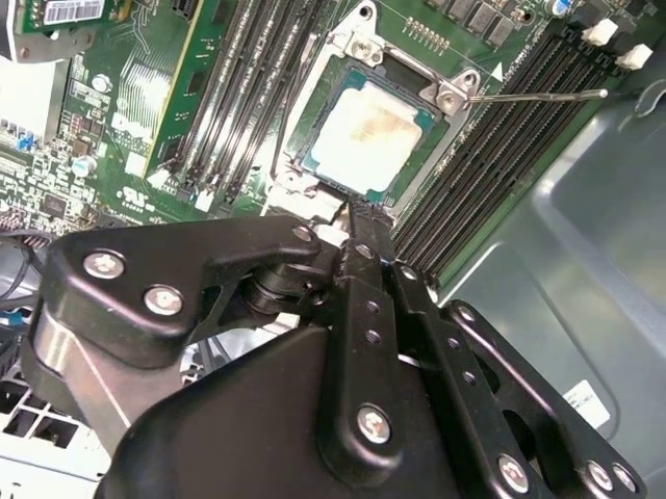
Input: Find the motherboard and give the pixel. Not visible? Then just say 'can't see it'.
Output: (125, 94)
Input: What's the camera depth reading for the surface at (625, 288)? A rough figure will do. Tell me briefly.
Output: 151 mm.
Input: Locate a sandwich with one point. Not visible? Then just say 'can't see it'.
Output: can't see it
